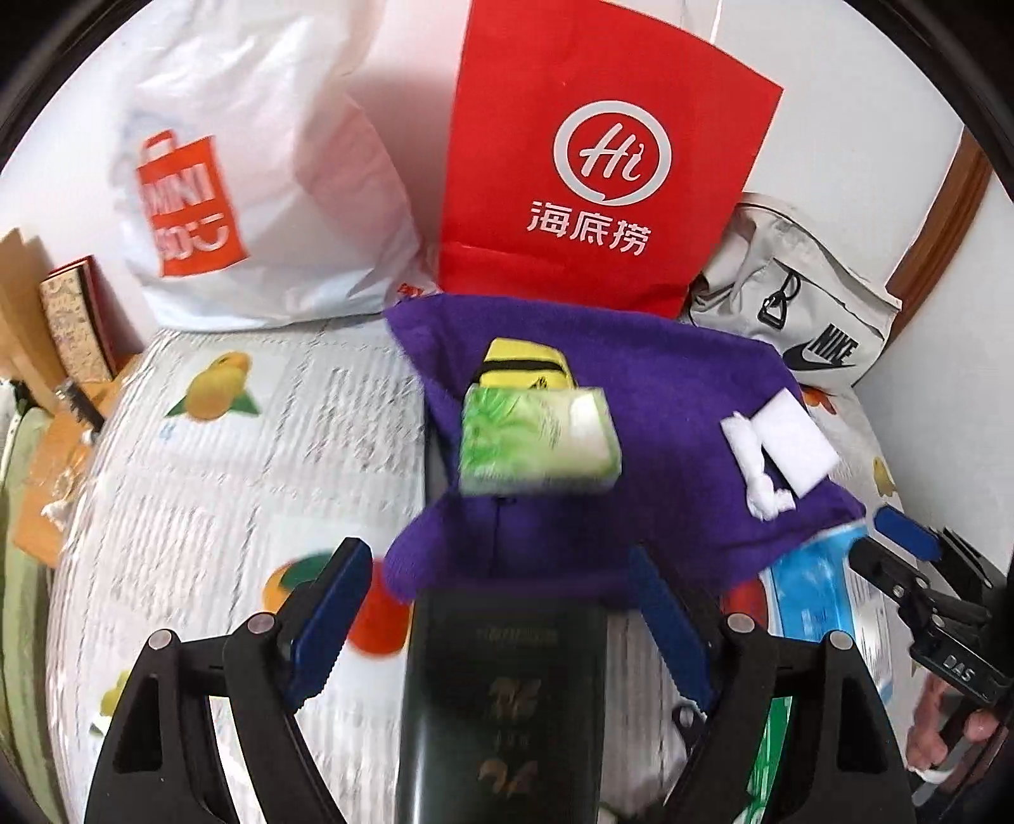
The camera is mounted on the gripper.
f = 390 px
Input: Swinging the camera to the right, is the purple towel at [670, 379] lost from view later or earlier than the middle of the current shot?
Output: later
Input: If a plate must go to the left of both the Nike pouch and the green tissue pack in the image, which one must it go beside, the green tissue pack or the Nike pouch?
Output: the green tissue pack
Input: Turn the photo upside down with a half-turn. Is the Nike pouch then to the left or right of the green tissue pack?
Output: left
